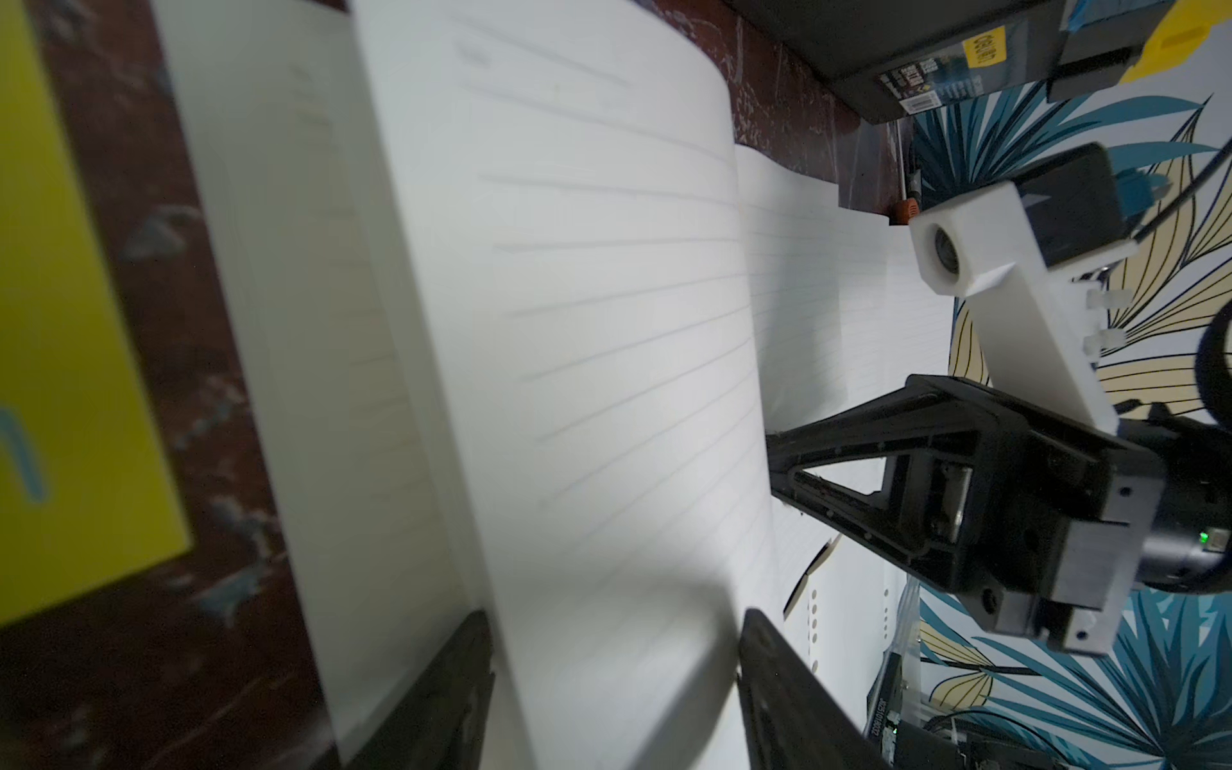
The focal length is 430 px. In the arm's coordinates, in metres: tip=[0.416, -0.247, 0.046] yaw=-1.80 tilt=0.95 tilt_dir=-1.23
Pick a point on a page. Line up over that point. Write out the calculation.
Page: at (382, 597)
Where the gripper would land: (542, 591)
Gap right in the picture ≈ -0.039 m
Gap up in the picture ≈ 0.012 m
Picture right, in the arm's axes = (cos(yaw), sin(yaw)) = (cos(-1.80), sin(-1.80)) = (-0.227, -0.974)
Picture up, in the arm's axes = (-sin(yaw), cos(yaw)) = (0.974, -0.227)
Move = gap right × picture right + gap up × picture up = -0.039 × (-0.227, -0.974) + 0.012 × (0.974, -0.227) = (0.021, 0.035) m
New position = tip + move = (0.416, -0.247) + (0.021, 0.035) = (0.437, -0.212) m
Length of the move = √(0.021² + 0.035²) = 0.041 m
Already lined up (within 0.02 m)? 0.041 ≥ 0.02, so no
